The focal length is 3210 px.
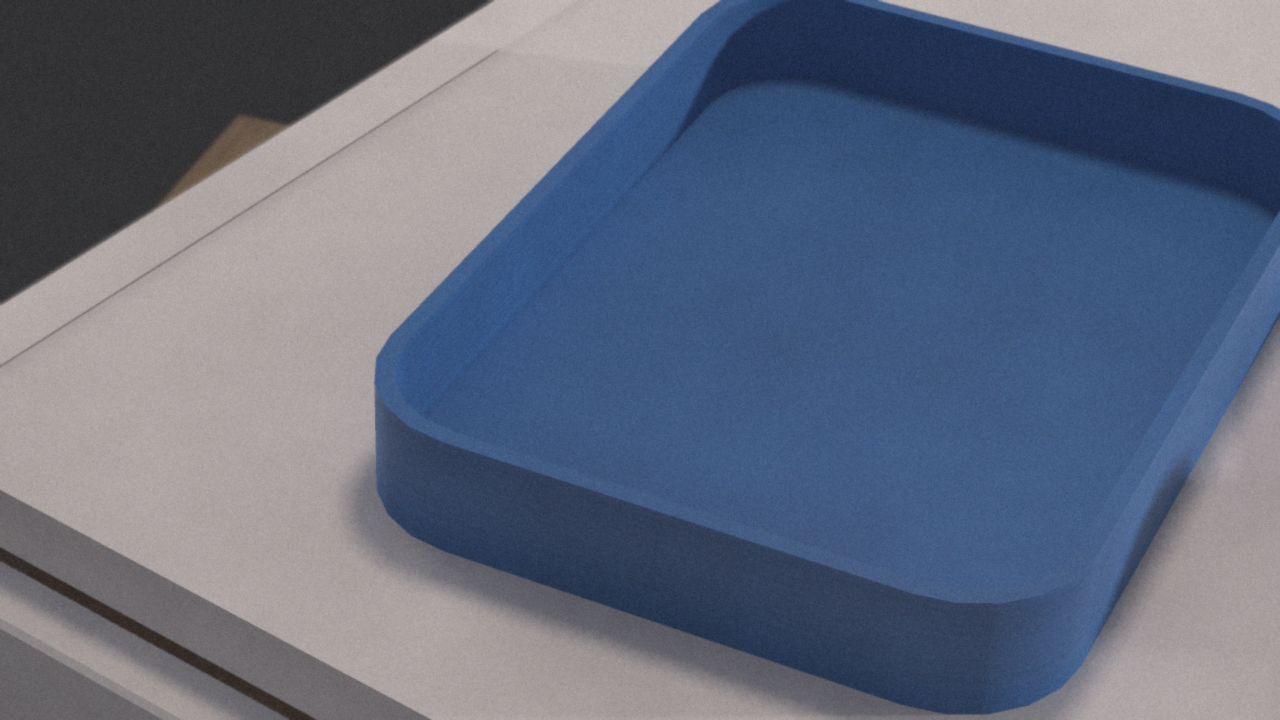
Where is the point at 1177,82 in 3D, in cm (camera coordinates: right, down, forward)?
(9.8, -5.0, 58.4)

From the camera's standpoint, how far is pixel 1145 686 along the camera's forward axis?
48.1 centimetres

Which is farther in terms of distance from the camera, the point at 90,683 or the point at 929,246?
the point at 929,246

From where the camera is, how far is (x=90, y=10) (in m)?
2.98

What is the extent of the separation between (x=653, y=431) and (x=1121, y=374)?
0.08m

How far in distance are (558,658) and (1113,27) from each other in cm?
22.3

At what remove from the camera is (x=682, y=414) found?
528 millimetres

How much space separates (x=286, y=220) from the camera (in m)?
0.58

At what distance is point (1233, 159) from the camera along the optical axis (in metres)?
0.58

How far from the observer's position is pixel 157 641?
57.7 centimetres

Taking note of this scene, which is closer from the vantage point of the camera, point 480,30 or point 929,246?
point 929,246

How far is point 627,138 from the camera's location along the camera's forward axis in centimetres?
57.4

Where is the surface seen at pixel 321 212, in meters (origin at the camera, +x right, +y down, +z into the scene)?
(-0.057, -0.027, 0.579)

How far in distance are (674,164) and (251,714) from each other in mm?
149

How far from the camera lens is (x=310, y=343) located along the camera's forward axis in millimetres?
546

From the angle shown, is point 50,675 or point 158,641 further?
point 158,641

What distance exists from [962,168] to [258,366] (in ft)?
0.46
